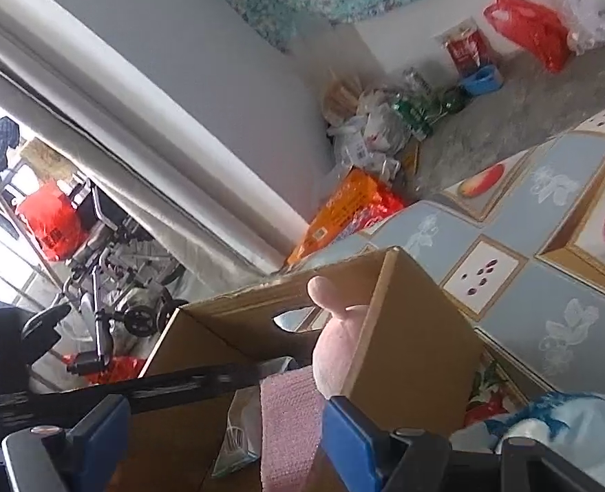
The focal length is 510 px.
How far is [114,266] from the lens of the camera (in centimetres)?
200.9

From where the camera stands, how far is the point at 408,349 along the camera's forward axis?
310mm

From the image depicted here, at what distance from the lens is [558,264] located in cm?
37.3

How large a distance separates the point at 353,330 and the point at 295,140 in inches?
64.05

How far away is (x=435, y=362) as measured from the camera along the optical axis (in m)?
0.327

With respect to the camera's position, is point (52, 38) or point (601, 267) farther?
point (52, 38)

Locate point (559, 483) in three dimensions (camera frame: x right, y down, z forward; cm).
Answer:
(4.5, 3.8, 7.2)

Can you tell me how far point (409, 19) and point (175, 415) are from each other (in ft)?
5.508

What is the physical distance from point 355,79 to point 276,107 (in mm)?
366

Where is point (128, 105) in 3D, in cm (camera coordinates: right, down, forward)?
(-56.8, -48.1, 161.0)

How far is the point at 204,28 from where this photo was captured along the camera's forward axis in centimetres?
173.1

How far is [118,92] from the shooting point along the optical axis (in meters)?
1.568

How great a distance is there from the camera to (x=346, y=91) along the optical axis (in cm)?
196.7

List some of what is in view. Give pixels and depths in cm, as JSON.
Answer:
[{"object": "box", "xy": [415, 306], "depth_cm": 32.4}, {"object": "patterned tablecloth", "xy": [560, 320], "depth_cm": 33.9}]

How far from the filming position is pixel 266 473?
1.259 ft

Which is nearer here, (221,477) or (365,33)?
(221,477)

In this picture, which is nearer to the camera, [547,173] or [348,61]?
[547,173]

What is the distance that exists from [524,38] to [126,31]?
1.270 m
